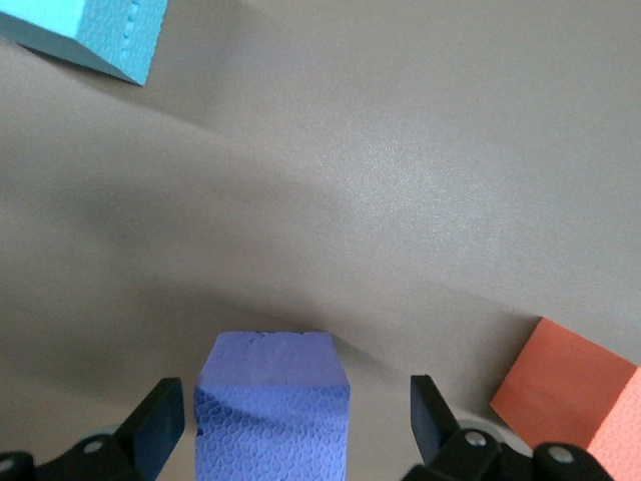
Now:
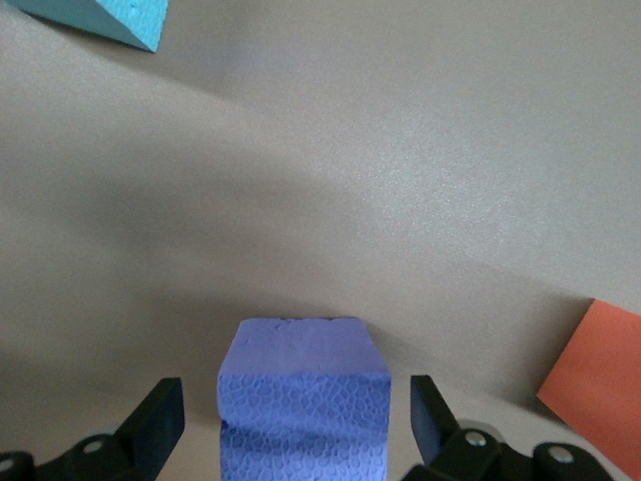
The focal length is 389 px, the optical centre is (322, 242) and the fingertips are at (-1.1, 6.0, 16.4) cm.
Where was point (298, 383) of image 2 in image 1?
[267, 394]
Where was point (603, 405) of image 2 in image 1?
[543, 413]
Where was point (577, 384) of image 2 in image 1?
[524, 394]
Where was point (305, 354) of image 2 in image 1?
[275, 367]
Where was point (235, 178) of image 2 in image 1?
[221, 182]
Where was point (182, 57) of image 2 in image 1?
[169, 90]
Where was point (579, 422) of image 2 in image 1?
[525, 429]
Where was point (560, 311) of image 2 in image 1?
[511, 327]
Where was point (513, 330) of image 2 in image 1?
[469, 344]
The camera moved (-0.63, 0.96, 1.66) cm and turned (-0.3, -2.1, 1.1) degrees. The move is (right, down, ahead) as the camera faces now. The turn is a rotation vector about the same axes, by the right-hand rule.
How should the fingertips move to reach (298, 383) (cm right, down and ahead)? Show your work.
Same point in image 1: (267, 394)
Lens distortion: small
With the camera's turn undone = (267, 394) rotated by (0.3, 2.1, -1.1) degrees = (284, 392)
Disparity in x = 284 − 298 = -14 px
Pixels from centre = 284 − 322 = -38 px
Depth = (focal length × move right − pixels from centre × move ahead) / disparity = (389 × (-0.63) − (-38) × 1.66) / (-14) = (-245.07 − (-63.08)) / (-14) = -181.99 / (-14) = 13.0 cm
Right of the camera = (x − centre x) × depth / focal length = (298 − 322) × 13.0 / 389 = -0.8 cm
Down from the camera = (y − centre y) × depth / focal length = (383 − 242) × 13.0 / 389 = 4.7 cm
Offset = (right, down, depth) − fingertips = (-0.8, 4.7, 13.0) − (-1.1, 6.0, 16.4) = (0.3, -1.3, -3.4) cm
Is that point where the fingertips would close? maybe
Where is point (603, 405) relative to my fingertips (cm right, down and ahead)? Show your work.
Same point in image 1: (543, 413)
Lens distortion: small
With the camera's turn undone = (543, 413) rotated by (0.3, 2.1, -1.1) degrees = (565, 410)
Disparity in x = 565 − 603 = -38 px
Pixels from centre = 565 − 322 = 243 px
Depth = (focal length × move right − pixels from centre × move ahead) / disparity = (389 × (-0.63) − 243 × 1.66) / (-38) = (-245.07 − 403.38) / (-38) = -648.45 / (-38) = 17.1 cm
Right of the camera ≈ 12.5 cm
Down from the camera ≈ 7.3 cm
Offset = (right, down, depth) − fingertips = (12.5, 7.3, 17.1) − (-1.1, 6.0, 16.4) = (13.6, 1.3, 0.7) cm
Is that point where the fingertips would close? no
